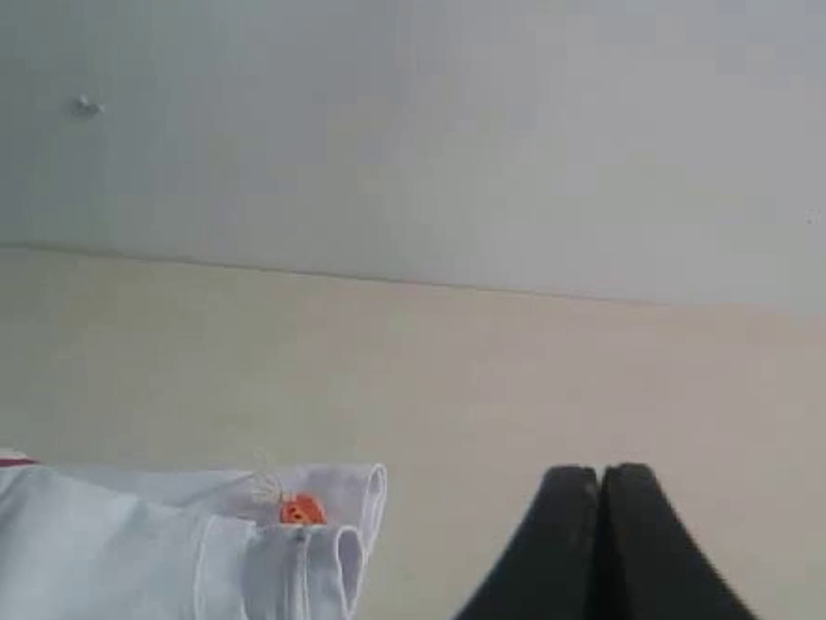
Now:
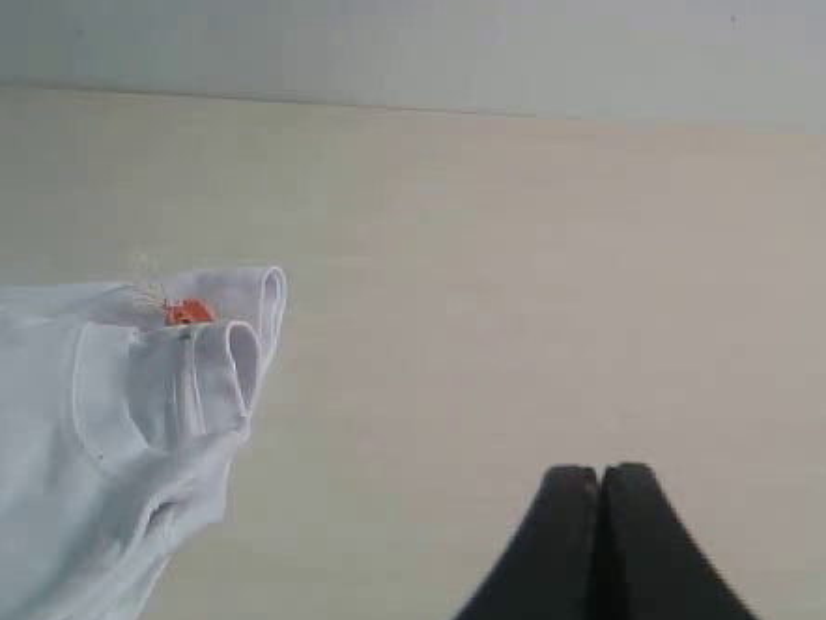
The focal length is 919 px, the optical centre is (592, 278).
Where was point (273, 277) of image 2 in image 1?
[377, 474]
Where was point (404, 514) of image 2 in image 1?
out of view
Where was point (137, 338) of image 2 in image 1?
[254, 533]
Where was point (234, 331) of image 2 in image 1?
[343, 536]
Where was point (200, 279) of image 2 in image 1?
[312, 474]
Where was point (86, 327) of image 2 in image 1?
[211, 521]
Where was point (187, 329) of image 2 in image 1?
[301, 530]
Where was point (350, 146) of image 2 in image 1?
[448, 330]
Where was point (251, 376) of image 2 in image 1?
[354, 576]
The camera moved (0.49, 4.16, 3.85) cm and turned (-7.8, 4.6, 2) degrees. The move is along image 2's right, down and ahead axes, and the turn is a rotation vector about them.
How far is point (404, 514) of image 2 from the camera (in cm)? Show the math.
Same point in image 1: out of view, so can't triangulate
Depth by eye ≈ 35.5 cm
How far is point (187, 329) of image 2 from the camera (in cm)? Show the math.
Same point in image 1: (301, 530)
Lens distortion: small
Without the rotation = (301, 530) rotated by (7.8, -4.6, -2) degrees = (234, 416)
Disparity in y = 416 − 329 = 87 px
Pixels from centre = 416 − 278 = 138 px
Depth = (focal length × move down − pixels from centre × move ahead) ÷ disparity = (919 × 4.16 − 138 × 3.85) ÷ 87 = (3823.04 − 531.3) ÷ 87 = 3291.74 ÷ 87 = 37.8 cm
